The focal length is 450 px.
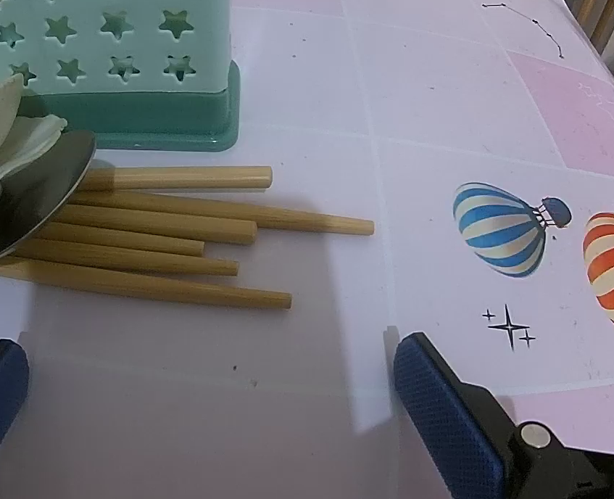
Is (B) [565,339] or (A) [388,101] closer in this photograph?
(B) [565,339]

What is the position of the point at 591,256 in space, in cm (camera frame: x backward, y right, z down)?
(-16.2, 12.3, 0.5)

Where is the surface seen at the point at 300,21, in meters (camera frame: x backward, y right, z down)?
(-0.219, 0.001, -0.122)

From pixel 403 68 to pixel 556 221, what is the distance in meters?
0.10

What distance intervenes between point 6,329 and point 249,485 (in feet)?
0.27

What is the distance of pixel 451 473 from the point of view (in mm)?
84

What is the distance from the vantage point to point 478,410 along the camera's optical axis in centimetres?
8.4

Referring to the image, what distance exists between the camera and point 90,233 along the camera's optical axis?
0.12 meters

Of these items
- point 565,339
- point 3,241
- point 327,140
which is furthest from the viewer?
point 327,140

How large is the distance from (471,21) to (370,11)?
76 mm

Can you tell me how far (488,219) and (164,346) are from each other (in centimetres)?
12.4

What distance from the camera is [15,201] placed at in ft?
0.34

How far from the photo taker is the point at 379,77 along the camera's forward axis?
0.654 feet

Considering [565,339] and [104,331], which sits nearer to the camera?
[104,331]

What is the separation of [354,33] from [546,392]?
0.19m

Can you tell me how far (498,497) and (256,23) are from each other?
22.6cm

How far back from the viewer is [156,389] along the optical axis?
109mm

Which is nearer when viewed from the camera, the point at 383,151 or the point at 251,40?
the point at 383,151

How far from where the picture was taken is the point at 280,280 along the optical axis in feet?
0.44

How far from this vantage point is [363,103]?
0.19 m

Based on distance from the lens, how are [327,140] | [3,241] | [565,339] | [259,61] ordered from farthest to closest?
[259,61] → [327,140] → [565,339] → [3,241]

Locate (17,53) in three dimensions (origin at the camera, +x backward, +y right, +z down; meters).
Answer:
(-0.117, -0.095, -0.067)

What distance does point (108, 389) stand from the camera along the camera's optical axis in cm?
10.7
